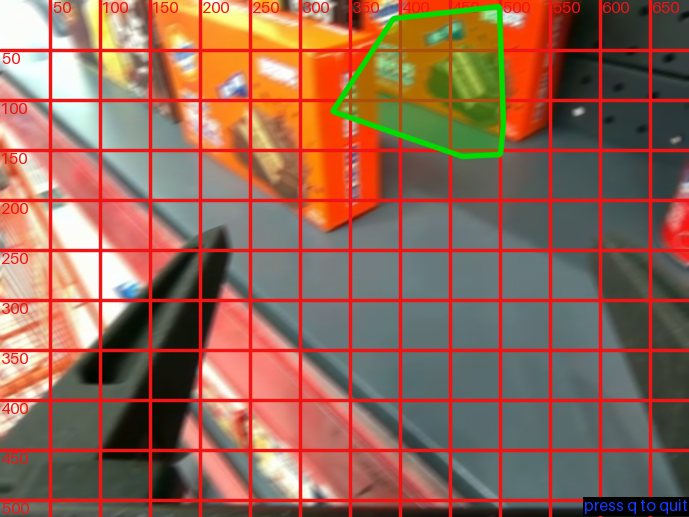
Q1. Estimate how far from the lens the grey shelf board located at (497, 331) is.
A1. 22.6 cm

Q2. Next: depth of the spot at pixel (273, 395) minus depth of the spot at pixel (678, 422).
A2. 15.0 cm

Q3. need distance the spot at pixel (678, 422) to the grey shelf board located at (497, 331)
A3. 14.3 cm

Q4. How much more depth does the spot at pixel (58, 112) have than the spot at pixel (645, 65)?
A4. 10.2 cm

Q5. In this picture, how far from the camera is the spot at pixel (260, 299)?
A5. 24.7 cm

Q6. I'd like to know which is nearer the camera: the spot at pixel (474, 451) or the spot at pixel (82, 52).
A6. the spot at pixel (474, 451)

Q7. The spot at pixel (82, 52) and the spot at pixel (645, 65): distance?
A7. 54.5 cm

